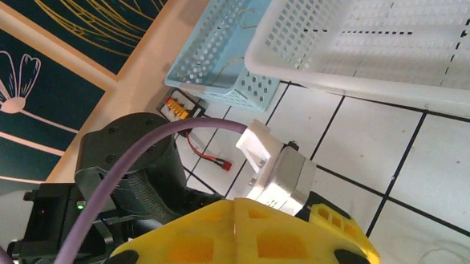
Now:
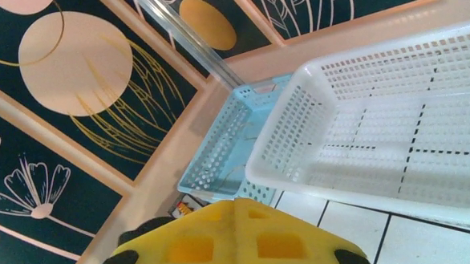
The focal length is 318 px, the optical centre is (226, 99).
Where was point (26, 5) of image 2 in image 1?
out of view
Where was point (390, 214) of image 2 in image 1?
[424, 113]
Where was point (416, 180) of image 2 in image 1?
[467, 72]
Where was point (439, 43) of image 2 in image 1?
out of view
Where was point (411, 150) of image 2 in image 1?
[463, 34]
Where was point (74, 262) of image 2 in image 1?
[59, 158]
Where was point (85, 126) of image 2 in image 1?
[51, 8]
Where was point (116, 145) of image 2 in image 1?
[93, 33]
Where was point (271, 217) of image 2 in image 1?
on the gripper
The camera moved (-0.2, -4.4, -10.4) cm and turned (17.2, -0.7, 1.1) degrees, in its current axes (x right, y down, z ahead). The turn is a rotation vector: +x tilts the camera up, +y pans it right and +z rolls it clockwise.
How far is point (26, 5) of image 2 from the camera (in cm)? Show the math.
In image 1: out of view, so can't triangulate
Estimated depth ≈ 70.2 cm
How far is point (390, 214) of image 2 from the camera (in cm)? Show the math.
In image 1: (424, 113)
Lens distortion: small
Corrected for the turn = (424, 113) rotated by (-17.2, 0.7, -1.1) degrees = (443, 209)
Shift in x = 443 − 390 = 53 px
Pixels from centre = 443 − 226 = 217 px
Depth = (focal length × move right − pixels from centre × move ahead) ÷ shift = (318 × (-0.2) − 217 × (-10.4)) ÷ 53 = (-63.6 − (-2256.8)) ÷ 53 = 2193.2 ÷ 53 = 41.4 cm
